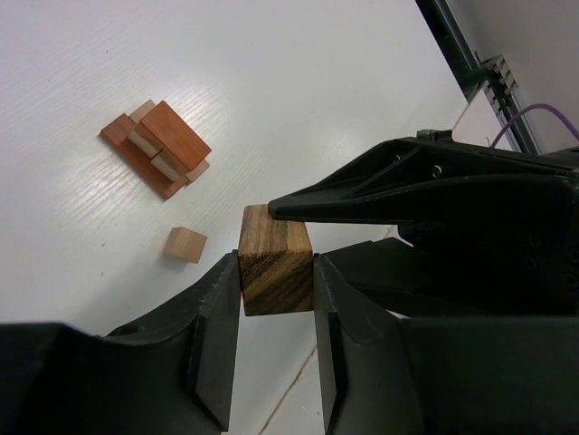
To switch this shot from landscape to portrait, suppose you rotate it a quarter turn to the left, counterclockwise. Would the dark brown wooden block at (276, 256) then sit below or above the tan block at (185, 244)?
above
After mirroring the image horizontally, which of the two has the smaller x coordinate, the dark brown wooden block at (276, 256) or the tan block at (185, 244)?
the dark brown wooden block
If the camera moved only as far as the dark brown wooden block at (276, 256) is away, would it still fall short of the tan block at (185, 244)?
yes
Suppose a leash fixed at the camera lets a toy go as far as the tan block at (185, 244) at most. Could the toy get to the dark brown wooden block at (276, 256)?
yes
